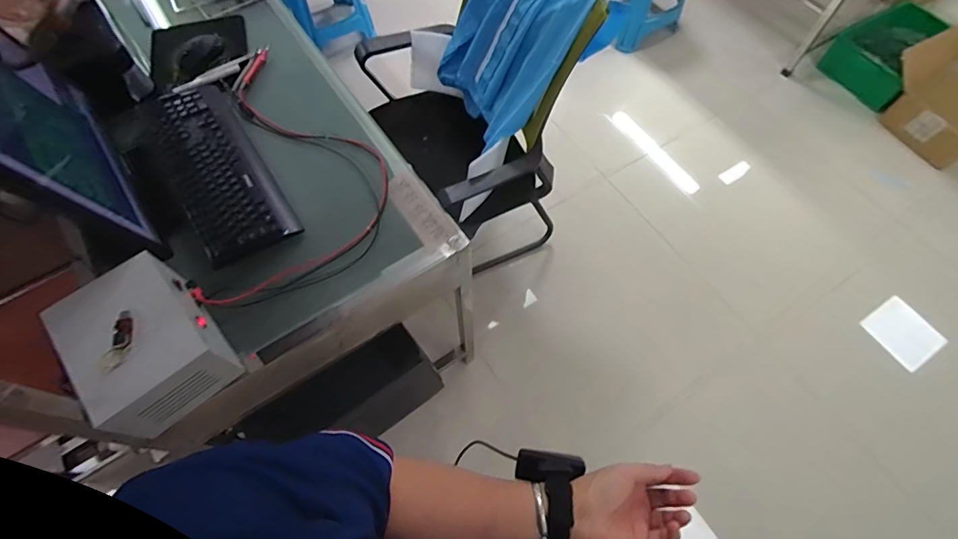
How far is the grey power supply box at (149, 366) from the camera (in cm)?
65.6
